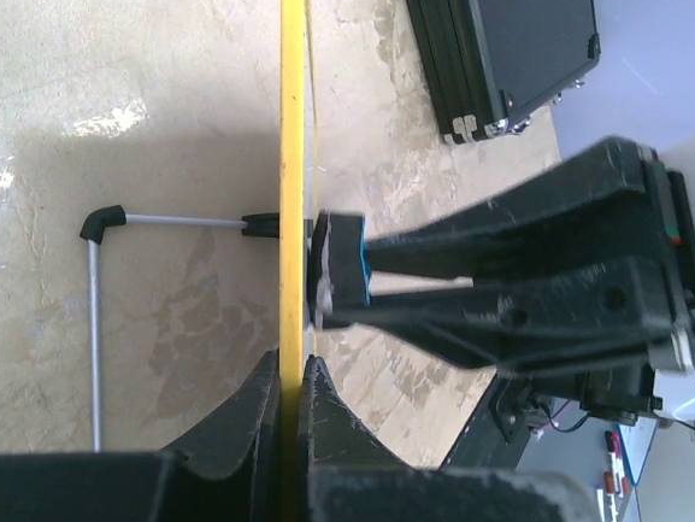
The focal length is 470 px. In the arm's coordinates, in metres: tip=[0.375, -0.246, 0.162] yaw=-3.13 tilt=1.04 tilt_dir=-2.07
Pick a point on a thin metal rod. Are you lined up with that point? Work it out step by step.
Thin metal rod: at (94, 300)
Where the gripper would land if lowered vertically: (130, 331)
Offset right in the image ≈ -0.019 m
Offset up in the image ≈ 0.017 m
Image right, in the arm's axes = (cos(yaw), sin(yaw)) = (cos(-3.13), sin(-3.13)) = (-1.000, -0.012)
Image up, in the arm's axes = (-sin(yaw), cos(yaw)) = (0.012, -1.000)
Move = offset right * image right + offset up * image up = -0.019 * (-1.000, -0.012) + 0.017 * (0.012, -1.000) = (0.019, -0.017) m
New position = tip + move = (0.375, -0.246) + (0.019, -0.017) = (0.394, -0.263) m
Length of the move = sqrt(0.019^2 + (-0.017)^2) = 0.025 m
Lined up (within 0.02 m)? 0.025 >= 0.02, so no
